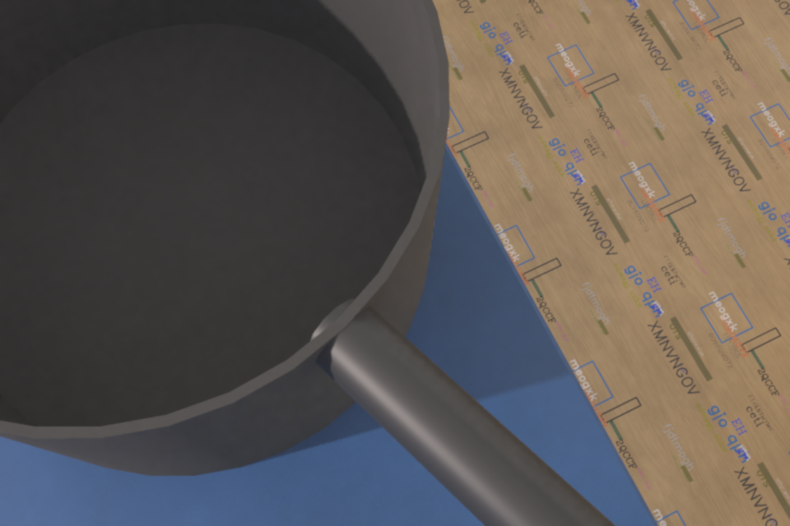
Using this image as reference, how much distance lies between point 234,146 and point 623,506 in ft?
0.679

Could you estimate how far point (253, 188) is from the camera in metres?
0.388

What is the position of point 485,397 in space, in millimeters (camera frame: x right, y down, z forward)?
(34, 51, 363)

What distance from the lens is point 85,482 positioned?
35.5 centimetres

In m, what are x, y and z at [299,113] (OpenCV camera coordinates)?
(-0.040, -0.062, 0.398)

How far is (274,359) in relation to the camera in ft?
1.198

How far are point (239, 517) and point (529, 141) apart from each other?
0.812 meters

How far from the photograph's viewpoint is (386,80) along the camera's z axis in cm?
37.4

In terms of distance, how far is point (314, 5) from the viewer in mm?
375

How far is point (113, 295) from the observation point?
374 millimetres

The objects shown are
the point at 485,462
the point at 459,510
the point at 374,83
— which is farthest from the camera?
the point at 374,83

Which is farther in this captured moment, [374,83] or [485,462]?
[374,83]

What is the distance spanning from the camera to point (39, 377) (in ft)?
1.195

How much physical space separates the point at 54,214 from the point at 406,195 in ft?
0.463

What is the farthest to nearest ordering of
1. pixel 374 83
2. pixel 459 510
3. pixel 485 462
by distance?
pixel 374 83
pixel 459 510
pixel 485 462

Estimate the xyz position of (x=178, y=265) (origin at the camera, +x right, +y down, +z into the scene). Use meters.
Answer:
(-0.085, 0.001, 0.378)

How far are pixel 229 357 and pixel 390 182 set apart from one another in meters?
0.095

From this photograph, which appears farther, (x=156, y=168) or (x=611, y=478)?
(x=156, y=168)

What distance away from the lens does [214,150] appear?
0.393 m

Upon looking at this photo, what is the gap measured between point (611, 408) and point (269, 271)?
0.698 m

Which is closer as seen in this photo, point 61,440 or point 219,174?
point 61,440

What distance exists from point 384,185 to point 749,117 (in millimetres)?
839

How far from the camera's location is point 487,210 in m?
1.073
